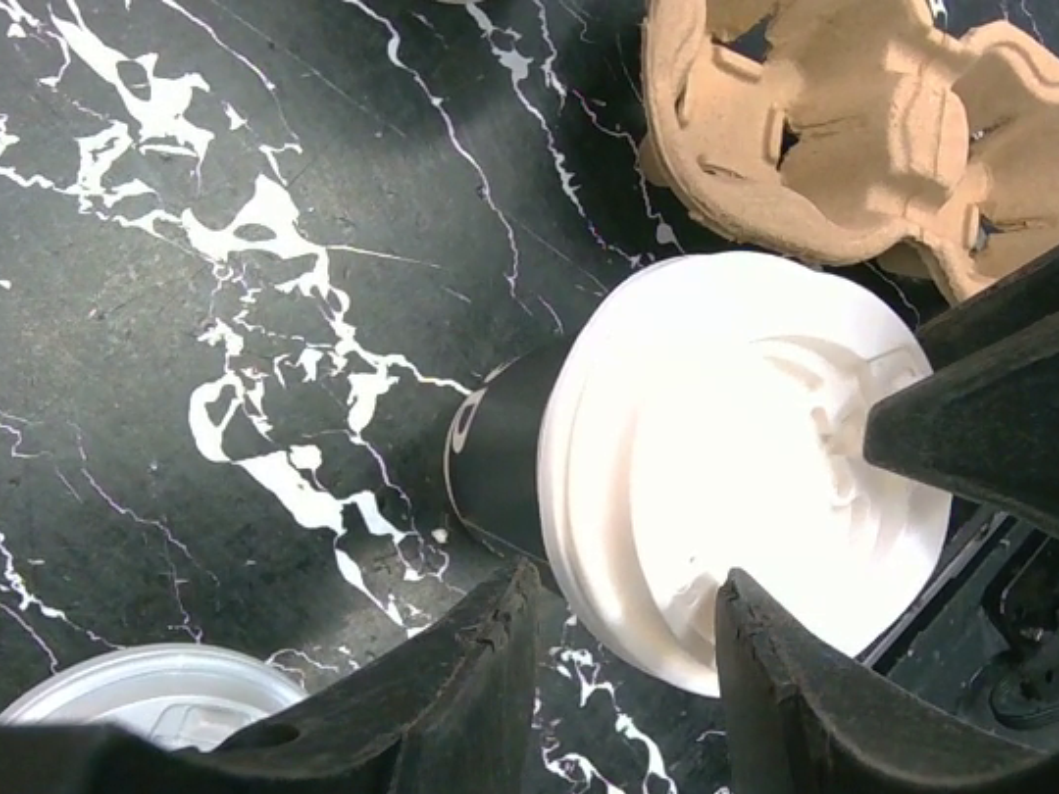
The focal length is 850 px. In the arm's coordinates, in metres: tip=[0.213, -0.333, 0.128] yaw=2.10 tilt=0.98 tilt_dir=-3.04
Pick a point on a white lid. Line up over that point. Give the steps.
White lid: at (706, 479)
Going straight down, the gripper lands at: (624, 579)
Error right in the picture ≈ 0.013 m
Error up in the picture ≈ 0.018 m
Picture right, in the arm's axes = (cos(yaw), sin(yaw)) = (cos(2.10), sin(2.10)) = (-0.505, 0.863)
Picture up, in the arm's axes = (-sin(yaw), cos(yaw)) = (-0.863, -0.505)
Move = error right · picture right + error up · picture up = 0.013 · (-0.505, 0.863) + 0.018 · (-0.863, -0.505) = (-0.022, 0.002) m
New position = tip + move = (0.213, -0.333) + (-0.022, 0.002) = (0.191, -0.331) m
Distance to move = √((-0.022)² + 0.002²) = 0.022 m
Lined up to begin with (within 0.02 m)? 0.022 ≥ 0.02, so no
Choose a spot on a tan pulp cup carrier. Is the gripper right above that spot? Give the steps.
Tan pulp cup carrier: at (944, 167)
Going straight down, the gripper lands at: (624, 579)
Error right in the picture ≈ 0.155 m
Error up in the picture ≈ 0.119 m
Picture right, in the arm's axes = (cos(yaw), sin(yaw)) = (cos(2.10), sin(2.10)) = (-0.505, 0.863)
Picture up, in the arm's axes = (-sin(yaw), cos(yaw)) = (-0.863, -0.505)
Move = error right · picture right + error up · picture up = 0.155 · (-0.505, 0.863) + 0.119 · (-0.863, -0.505) = (-0.181, 0.074) m
New position = tip + move = (0.213, -0.333) + (-0.181, 0.074) = (0.032, -0.259) m
Distance to move = √((-0.181)² + 0.074²) = 0.196 m
Lined up (within 0.02 m)? 0.196 ≥ 0.02, so no
